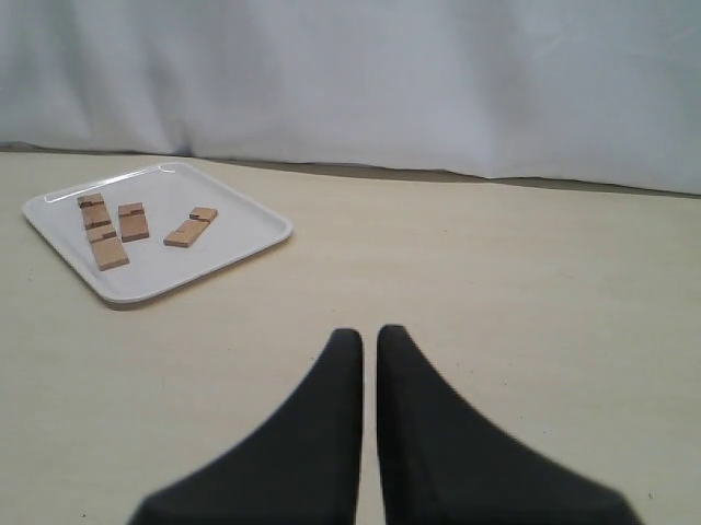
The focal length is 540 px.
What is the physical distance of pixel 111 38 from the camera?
68.0cm

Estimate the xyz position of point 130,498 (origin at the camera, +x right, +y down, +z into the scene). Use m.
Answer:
(-0.123, 0.146, 0.308)

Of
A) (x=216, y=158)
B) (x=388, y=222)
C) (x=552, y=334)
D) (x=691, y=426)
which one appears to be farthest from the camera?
(x=216, y=158)

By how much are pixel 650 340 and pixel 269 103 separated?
48.8 cm

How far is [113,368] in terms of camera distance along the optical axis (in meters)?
0.396

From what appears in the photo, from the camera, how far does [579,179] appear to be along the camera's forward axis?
0.671 metres

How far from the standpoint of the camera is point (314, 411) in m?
0.081

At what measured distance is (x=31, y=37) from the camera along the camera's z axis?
0.693 meters

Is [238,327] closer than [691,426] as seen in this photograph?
No

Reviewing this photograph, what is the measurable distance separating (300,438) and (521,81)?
62.6 cm

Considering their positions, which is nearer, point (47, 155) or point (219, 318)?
point (219, 318)

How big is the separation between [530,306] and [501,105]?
0.283 m

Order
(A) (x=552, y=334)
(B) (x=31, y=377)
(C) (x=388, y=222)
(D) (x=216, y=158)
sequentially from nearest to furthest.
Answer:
(B) (x=31, y=377) < (A) (x=552, y=334) < (C) (x=388, y=222) < (D) (x=216, y=158)

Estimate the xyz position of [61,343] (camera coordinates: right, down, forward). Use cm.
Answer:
(-22.0, 7.9, 41.7)

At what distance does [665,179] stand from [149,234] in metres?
0.594

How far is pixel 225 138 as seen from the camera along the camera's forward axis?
72.1 centimetres

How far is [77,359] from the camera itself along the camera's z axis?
1.322ft

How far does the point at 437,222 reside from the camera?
0.595 metres

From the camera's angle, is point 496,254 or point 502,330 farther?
point 496,254

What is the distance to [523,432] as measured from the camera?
0.350 m

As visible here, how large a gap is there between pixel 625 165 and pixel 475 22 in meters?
0.248

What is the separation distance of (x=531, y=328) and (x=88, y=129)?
632 millimetres

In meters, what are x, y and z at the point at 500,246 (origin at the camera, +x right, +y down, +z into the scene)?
(0.154, 0.006, 0.552)
